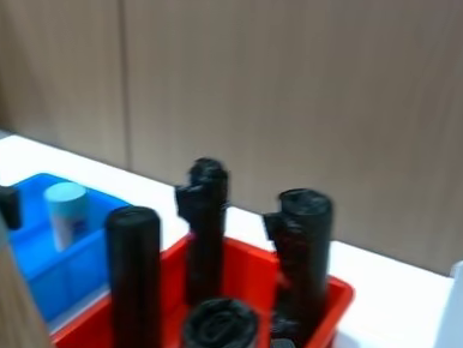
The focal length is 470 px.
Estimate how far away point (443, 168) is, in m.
0.509
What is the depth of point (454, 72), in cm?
46.7
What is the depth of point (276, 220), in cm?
37.8
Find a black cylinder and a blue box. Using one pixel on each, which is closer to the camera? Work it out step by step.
Black cylinder: at (133, 228), depth ≈ 34.3 cm
Blue box: at (61, 277), depth ≈ 47.6 cm
Depths: 34.3 < 47.6
Answer: black cylinder
